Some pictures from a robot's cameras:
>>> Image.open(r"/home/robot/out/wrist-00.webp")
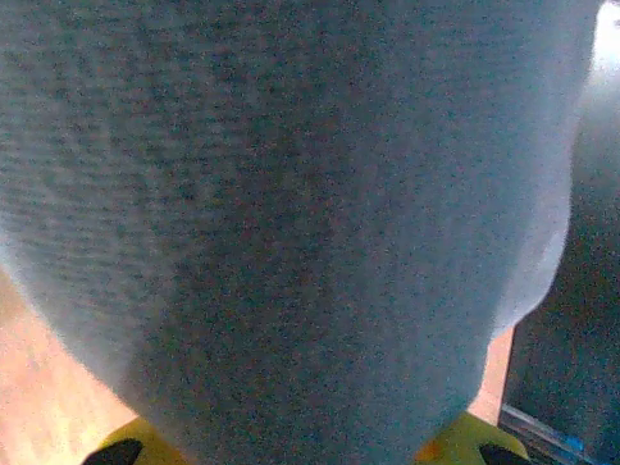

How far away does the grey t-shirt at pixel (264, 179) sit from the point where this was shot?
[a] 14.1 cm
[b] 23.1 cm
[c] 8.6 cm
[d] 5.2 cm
d
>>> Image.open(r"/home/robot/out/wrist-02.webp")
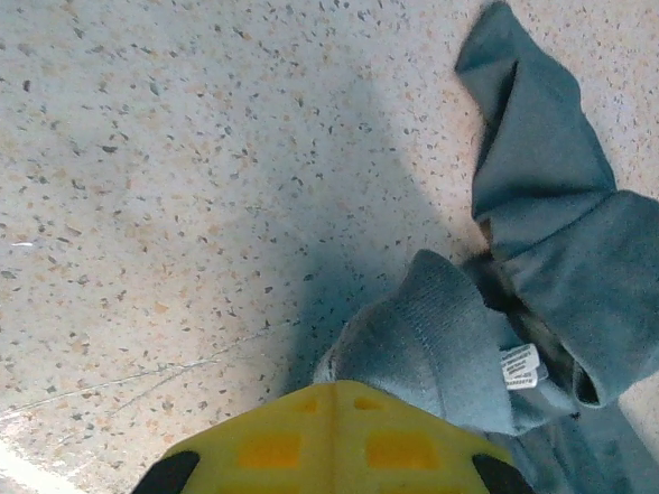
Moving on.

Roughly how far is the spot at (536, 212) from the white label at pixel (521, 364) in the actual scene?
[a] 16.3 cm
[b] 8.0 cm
b
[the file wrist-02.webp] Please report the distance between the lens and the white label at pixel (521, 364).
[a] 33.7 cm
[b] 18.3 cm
b
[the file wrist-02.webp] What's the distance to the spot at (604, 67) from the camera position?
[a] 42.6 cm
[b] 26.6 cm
b
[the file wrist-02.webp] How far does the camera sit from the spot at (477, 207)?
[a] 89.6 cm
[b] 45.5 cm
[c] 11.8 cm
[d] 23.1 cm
d
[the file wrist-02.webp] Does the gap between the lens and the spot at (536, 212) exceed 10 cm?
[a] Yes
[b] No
a
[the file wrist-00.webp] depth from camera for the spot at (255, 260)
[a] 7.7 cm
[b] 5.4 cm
b
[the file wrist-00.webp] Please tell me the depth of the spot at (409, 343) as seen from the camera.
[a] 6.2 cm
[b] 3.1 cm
a
